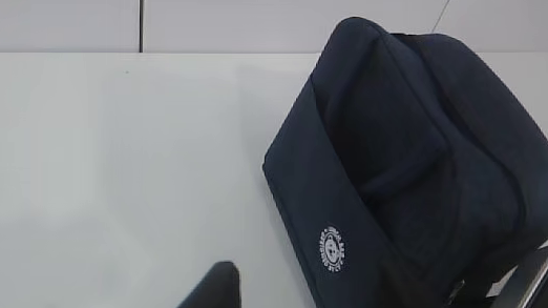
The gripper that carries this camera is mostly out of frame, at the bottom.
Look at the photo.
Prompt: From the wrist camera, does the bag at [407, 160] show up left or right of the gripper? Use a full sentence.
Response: To grasp the bag at [407, 160], the jaws have to slide right.

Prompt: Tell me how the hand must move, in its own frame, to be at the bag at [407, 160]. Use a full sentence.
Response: Move 2.6 in to the right, 1.8 in down and 8.4 in forward.

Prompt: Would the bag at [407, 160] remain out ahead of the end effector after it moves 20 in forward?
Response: no

